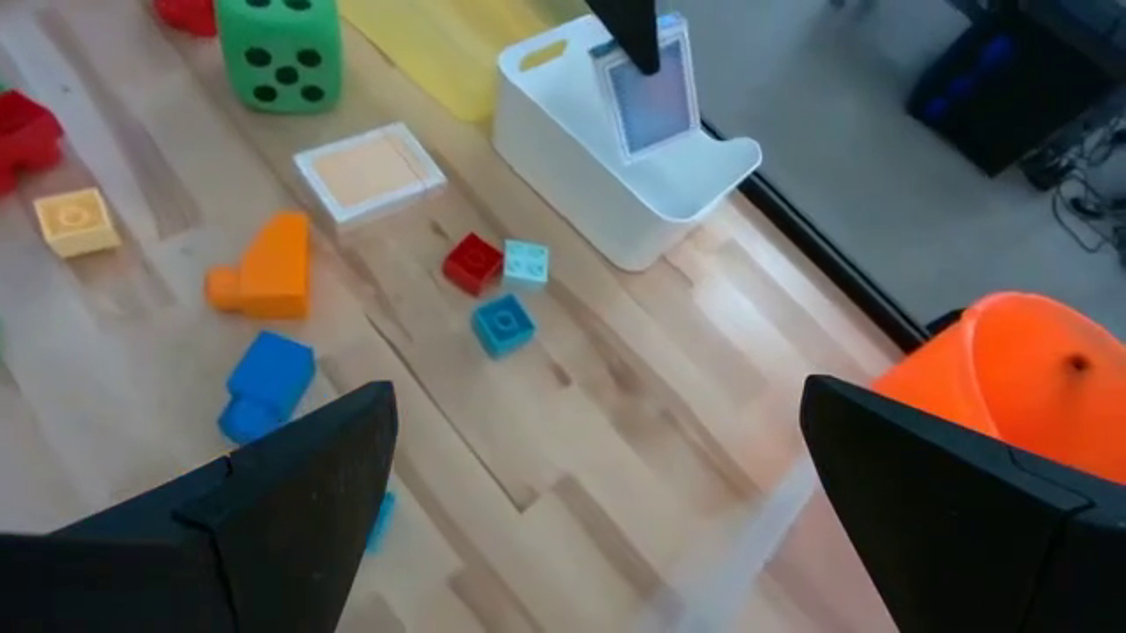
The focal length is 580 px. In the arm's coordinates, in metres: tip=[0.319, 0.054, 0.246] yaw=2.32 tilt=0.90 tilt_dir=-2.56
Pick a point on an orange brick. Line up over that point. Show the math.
Orange brick: pixel (259, 289)
Where the gripper would land: (483, 567)
Gap right in the picture ~ -0.149 m
Gap up in the picture ~ 0.147 m
Picture right, in the arm's axes = (cos(yaw), sin(yaw)) = (cos(2.32), sin(2.32)) = (-0.681, 0.732)
Picture up, in the arm's axes = (-sin(yaw), cos(yaw)) = (-0.732, -0.681)
Move = gap right * picture right + gap up * picture up = -0.149 * (-0.681, 0.732) + 0.147 * (-0.732, -0.681) = (-0.006, -0.209) m
Target = tip + move = (0.319, 0.054) + (-0.006, -0.209) = (0.313, -0.155) m
Distance to move = sqrt((-0.006)**2 + (-0.209)**2) = 0.209 m
Already lined up (within 0.02 m)? 0.209 >= 0.02, so no
